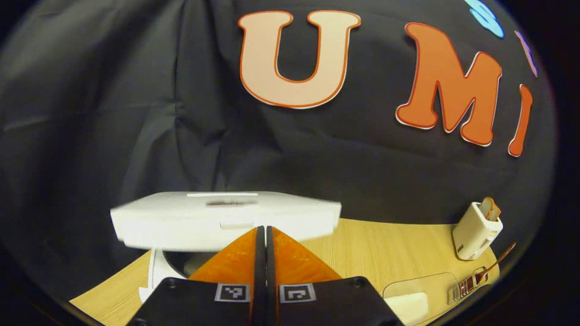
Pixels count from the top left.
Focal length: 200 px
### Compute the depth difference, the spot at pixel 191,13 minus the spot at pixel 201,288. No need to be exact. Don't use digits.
Fifteen inches

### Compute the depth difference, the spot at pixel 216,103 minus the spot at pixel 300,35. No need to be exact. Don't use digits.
Eight inches

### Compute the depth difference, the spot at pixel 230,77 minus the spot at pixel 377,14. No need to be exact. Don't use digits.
Nine inches

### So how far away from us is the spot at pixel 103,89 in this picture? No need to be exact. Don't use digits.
Twelve inches

